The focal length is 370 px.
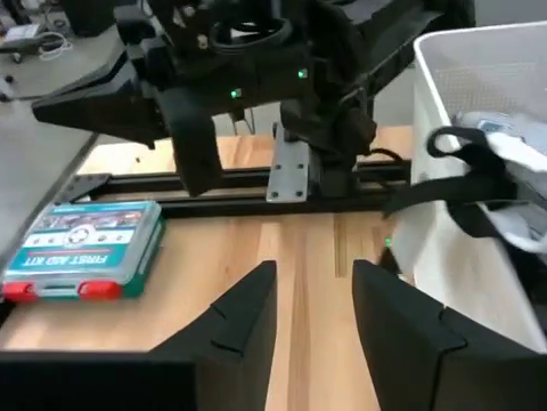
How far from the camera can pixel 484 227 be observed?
14.6 centimetres

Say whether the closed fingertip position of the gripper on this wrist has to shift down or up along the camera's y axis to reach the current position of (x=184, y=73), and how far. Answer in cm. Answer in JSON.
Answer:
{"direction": "up", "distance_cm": 11.1}

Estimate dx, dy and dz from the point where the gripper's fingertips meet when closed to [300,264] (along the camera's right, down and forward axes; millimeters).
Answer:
(17, 44, 296)

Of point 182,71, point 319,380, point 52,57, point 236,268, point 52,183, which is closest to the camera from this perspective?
point 182,71

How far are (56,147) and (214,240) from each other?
7.998ft

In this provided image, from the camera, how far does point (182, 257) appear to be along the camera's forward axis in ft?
1.428

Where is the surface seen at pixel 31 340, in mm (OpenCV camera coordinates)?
(-248, 139, 381)

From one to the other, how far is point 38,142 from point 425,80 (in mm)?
2860

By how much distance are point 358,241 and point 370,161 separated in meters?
0.124

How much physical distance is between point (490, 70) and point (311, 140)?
0.558 ft

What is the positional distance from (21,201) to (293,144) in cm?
209.5

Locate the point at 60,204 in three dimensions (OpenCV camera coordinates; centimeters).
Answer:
(-28.2, -0.1, 49.6)

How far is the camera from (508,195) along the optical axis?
147 mm

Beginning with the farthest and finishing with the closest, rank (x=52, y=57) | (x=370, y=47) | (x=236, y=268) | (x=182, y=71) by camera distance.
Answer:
(x=52, y=57)
(x=236, y=268)
(x=370, y=47)
(x=182, y=71)

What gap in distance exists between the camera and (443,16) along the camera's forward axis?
460 mm

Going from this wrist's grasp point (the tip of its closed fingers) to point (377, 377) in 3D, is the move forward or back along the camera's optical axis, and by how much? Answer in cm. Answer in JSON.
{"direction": "back", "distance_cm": 2.5}

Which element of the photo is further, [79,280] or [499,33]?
[79,280]

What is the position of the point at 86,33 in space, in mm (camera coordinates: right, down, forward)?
(-1963, -1800, 3913)

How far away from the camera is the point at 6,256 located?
176.6 cm

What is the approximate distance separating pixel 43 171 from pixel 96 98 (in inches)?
93.52

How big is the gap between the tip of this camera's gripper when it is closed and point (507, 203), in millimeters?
93

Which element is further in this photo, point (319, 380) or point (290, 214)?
point (290, 214)

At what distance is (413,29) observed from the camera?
0.425 meters

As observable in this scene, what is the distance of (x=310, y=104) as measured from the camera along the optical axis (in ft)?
1.134

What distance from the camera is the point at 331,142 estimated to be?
0.382 metres

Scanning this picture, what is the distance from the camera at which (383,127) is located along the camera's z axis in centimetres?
55.3

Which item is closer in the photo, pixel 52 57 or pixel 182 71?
pixel 182 71
